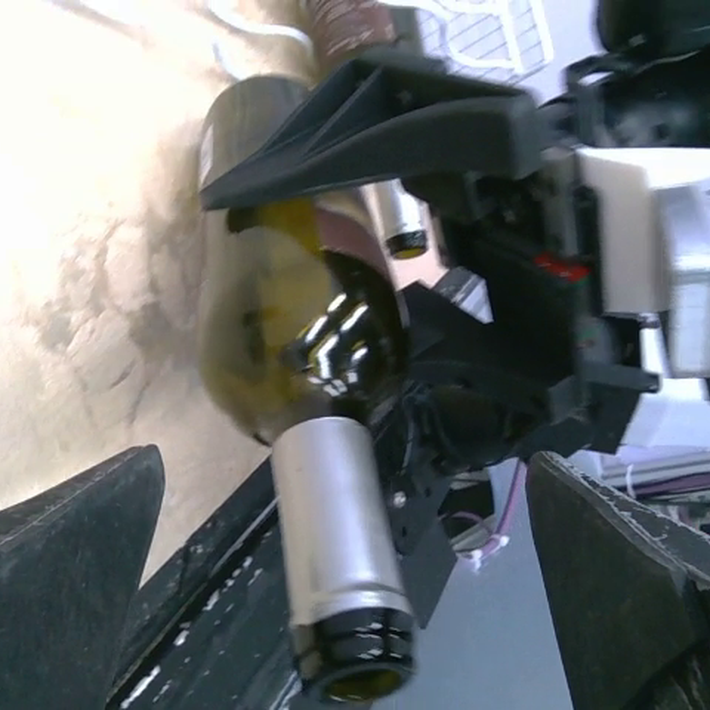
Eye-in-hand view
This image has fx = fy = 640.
Q: does the wine bottle @ (303,346) fall within 100 mm of gripper tips
Answer yes or no.
A: Yes.
